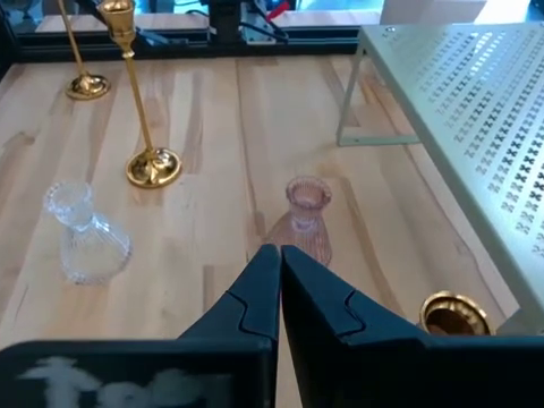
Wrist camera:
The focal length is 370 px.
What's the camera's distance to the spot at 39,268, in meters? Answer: The camera is 0.346m from the spot at 39,268.
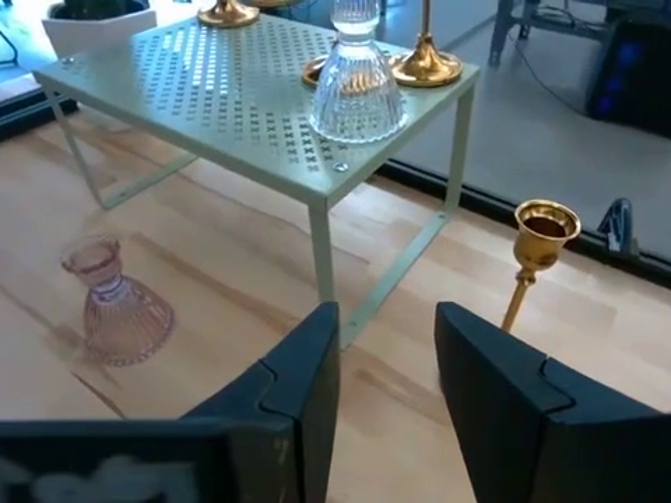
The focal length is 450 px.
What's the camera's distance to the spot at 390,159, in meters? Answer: The camera is 0.529m from the spot at 390,159.
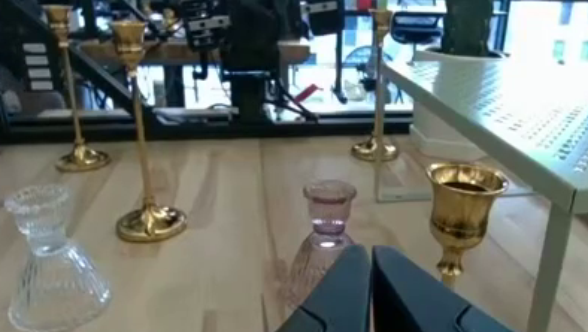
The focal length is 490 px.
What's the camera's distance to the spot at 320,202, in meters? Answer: The camera is 0.343m from the spot at 320,202.
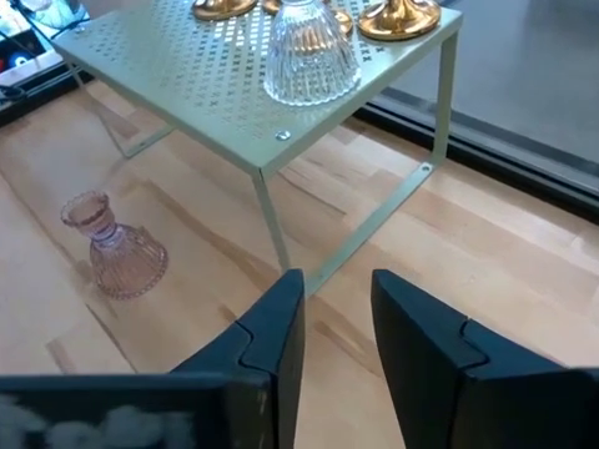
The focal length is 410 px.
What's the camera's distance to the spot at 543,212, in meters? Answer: The camera is 0.371m from the spot at 543,212.
